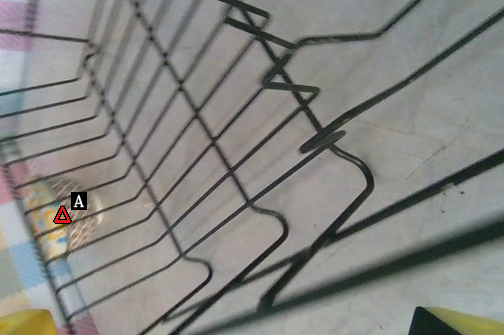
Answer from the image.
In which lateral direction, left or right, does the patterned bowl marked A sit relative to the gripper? left
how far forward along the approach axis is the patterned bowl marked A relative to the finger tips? 29.5 cm
